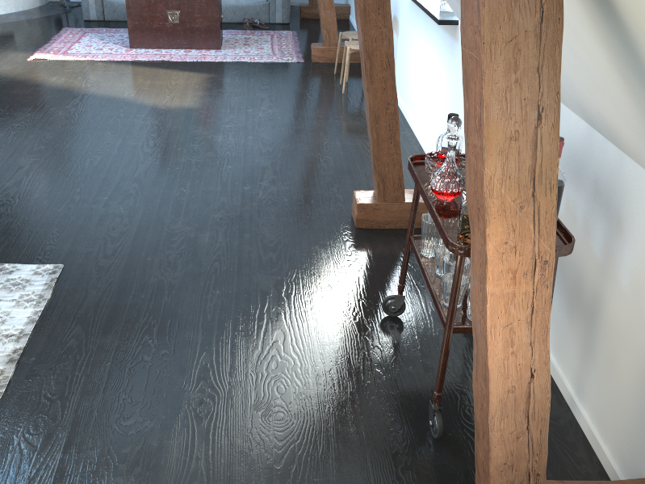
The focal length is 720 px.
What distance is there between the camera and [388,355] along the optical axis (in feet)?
9.33

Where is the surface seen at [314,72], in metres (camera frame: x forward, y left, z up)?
(6.65, 0.08, 1.57)

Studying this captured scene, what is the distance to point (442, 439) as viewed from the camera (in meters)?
2.43

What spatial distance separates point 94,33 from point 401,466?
6.82m

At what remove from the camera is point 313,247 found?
142 inches

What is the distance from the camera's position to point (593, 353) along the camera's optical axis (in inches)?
95.9

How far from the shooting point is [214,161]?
4.61 metres

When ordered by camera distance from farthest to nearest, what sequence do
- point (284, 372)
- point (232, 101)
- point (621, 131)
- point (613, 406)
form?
point (232, 101) → point (284, 372) → point (613, 406) → point (621, 131)

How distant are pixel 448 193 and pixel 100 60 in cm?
532

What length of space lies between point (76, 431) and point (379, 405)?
105cm

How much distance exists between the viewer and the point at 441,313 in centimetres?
237

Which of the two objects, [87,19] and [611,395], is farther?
[87,19]

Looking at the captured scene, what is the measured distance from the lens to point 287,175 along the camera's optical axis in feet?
14.6

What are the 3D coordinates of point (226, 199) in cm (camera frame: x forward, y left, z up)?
(410, 55, 25)

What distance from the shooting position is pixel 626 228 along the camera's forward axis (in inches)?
87.2

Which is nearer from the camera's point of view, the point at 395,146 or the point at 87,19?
the point at 395,146

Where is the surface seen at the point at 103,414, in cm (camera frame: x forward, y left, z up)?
(248, 76, -60)

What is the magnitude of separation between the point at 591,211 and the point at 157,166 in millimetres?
2856

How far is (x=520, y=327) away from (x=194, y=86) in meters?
4.98

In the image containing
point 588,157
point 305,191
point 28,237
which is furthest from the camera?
point 305,191

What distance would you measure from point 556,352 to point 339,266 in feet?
3.69

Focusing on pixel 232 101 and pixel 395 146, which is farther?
pixel 232 101

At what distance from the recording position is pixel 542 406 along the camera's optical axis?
173 centimetres
